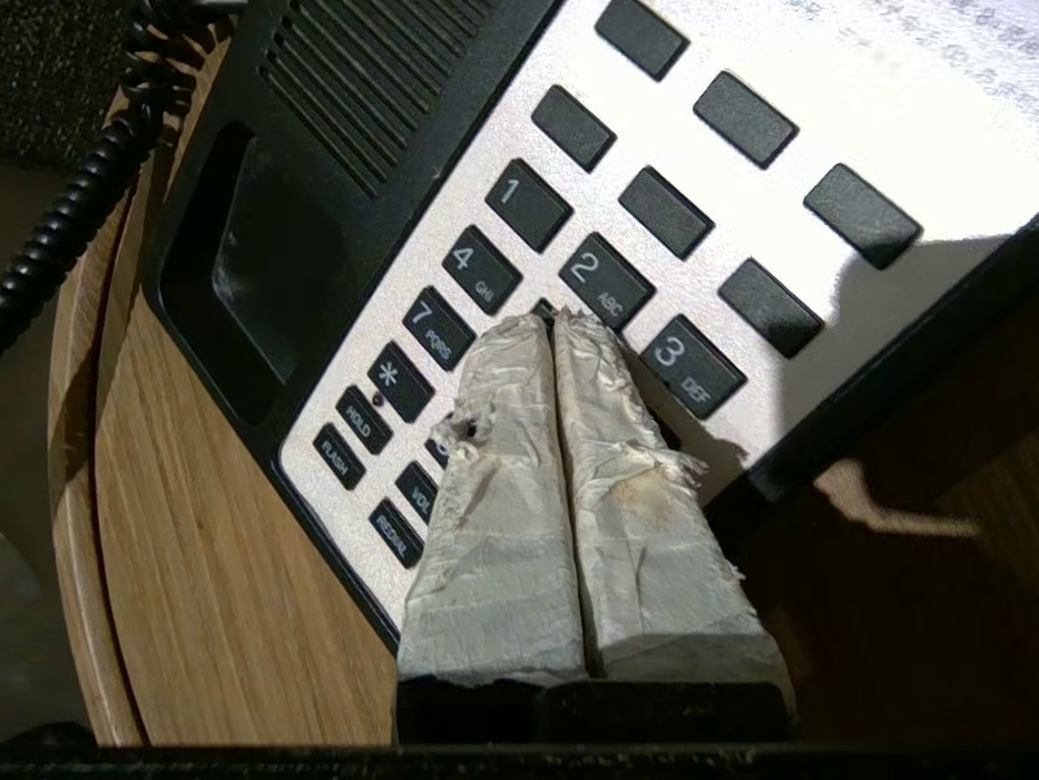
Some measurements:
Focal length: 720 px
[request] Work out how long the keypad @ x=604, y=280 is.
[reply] about 1.4 cm
